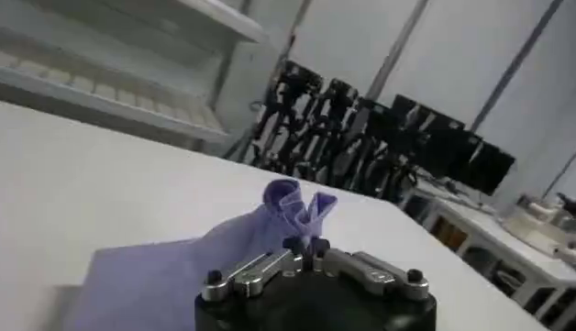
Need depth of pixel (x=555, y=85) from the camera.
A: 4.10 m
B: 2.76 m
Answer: B
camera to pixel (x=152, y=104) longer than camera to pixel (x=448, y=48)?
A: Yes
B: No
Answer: B
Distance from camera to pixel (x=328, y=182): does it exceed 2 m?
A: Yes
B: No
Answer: B
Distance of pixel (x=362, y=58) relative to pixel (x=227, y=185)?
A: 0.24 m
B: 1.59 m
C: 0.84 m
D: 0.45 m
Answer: B
